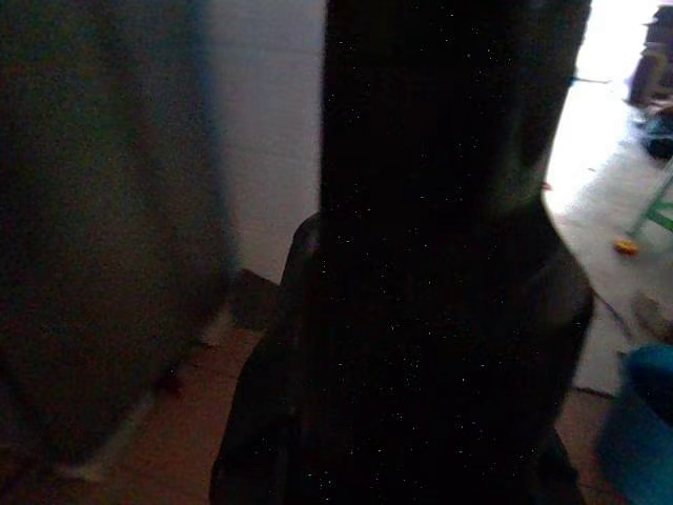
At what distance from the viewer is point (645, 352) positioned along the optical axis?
34.56 inches

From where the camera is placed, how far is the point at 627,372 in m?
0.864

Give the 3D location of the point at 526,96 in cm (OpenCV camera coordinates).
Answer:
(2.9, -2.4, 6.6)

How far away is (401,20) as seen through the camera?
6.3 centimetres

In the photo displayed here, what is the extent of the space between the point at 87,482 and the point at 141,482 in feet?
0.340

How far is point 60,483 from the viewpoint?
2.726ft

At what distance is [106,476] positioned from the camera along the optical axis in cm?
84.3

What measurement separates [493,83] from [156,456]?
3.293ft

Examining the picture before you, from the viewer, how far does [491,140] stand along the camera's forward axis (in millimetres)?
67

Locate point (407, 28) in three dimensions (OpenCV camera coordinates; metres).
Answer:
(0.010, -0.033, 0.063)

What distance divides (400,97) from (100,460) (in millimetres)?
1009

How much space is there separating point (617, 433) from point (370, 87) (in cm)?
102.5

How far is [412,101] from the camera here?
0.066 metres

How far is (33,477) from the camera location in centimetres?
83.6

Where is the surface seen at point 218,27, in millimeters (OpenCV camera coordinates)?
(-255, -478, 912)

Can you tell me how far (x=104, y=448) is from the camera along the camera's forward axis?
85.0 centimetres
